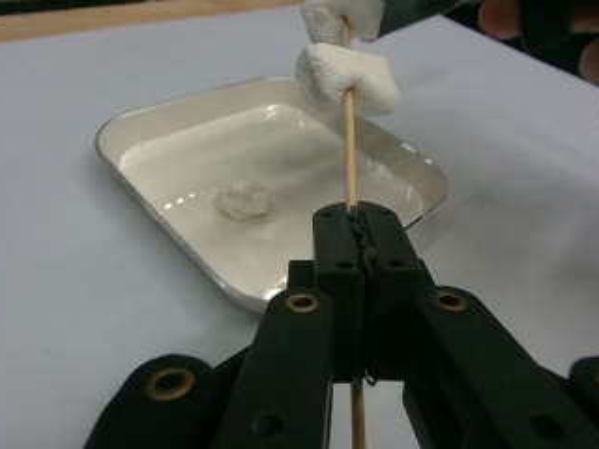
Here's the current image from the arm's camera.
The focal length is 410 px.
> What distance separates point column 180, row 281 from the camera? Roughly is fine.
18 cm
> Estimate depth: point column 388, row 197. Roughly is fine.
24 cm
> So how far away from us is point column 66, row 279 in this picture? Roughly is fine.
17 cm
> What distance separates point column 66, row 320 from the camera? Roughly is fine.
16 cm
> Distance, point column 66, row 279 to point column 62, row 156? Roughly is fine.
9 cm
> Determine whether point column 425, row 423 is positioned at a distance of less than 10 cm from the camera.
Yes
